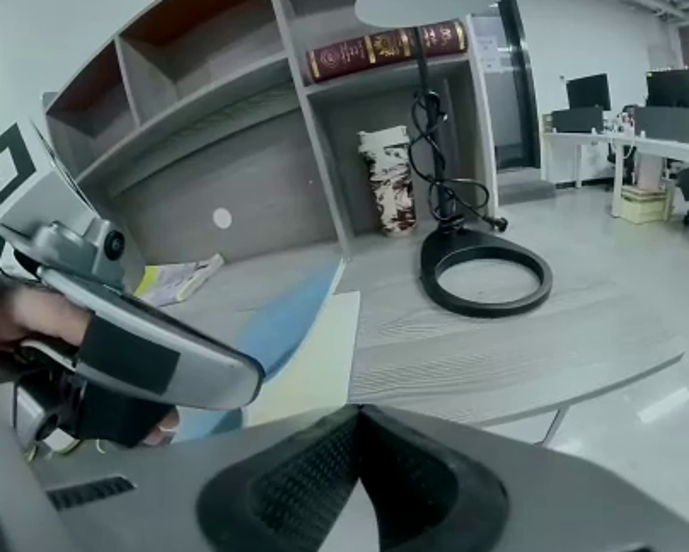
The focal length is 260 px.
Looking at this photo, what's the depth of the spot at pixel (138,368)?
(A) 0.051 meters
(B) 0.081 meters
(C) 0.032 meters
(B) 0.081 meters
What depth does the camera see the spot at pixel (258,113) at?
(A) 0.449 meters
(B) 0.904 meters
(A) 0.449 meters
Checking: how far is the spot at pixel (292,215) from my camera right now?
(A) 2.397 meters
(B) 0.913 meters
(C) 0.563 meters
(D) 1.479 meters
(C) 0.563 meters
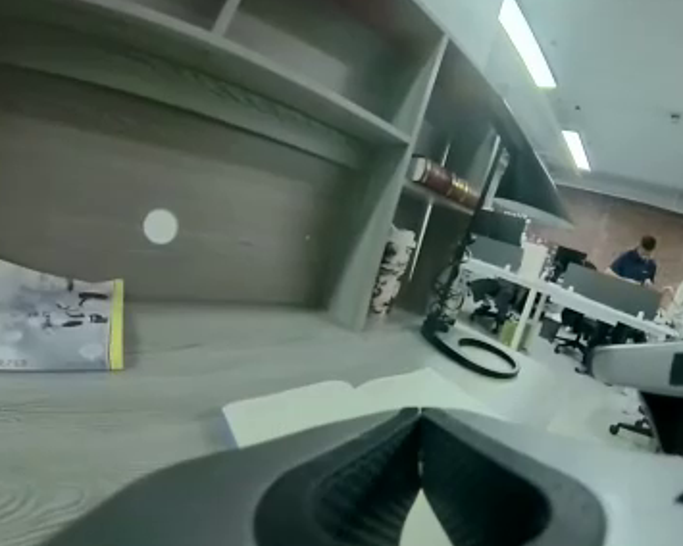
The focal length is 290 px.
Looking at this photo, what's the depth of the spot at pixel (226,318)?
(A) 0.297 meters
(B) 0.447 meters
(B) 0.447 meters
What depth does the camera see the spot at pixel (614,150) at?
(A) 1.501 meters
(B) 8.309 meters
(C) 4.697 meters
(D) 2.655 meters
(D) 2.655 meters
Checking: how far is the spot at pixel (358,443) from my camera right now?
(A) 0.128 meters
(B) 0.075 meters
(B) 0.075 meters
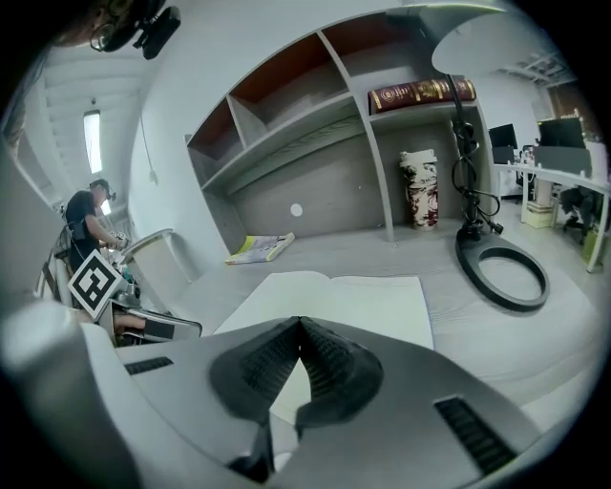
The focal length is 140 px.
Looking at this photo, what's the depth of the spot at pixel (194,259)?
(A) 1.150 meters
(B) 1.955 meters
(A) 1.150 meters
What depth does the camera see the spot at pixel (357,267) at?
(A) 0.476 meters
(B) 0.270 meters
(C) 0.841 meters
(B) 0.270 meters
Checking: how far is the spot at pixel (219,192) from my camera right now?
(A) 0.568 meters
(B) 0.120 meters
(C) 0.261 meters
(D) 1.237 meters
(A) 0.568 meters
